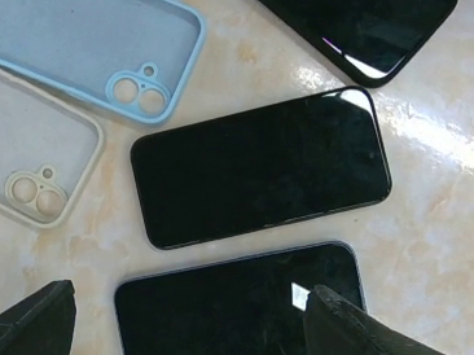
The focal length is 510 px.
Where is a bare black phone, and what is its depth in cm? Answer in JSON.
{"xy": [303, 158], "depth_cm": 29.8}
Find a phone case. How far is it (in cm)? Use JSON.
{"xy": [56, 20], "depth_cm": 31.6}
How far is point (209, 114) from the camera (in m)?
0.31
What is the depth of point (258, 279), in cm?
30.0
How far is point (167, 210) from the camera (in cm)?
30.7
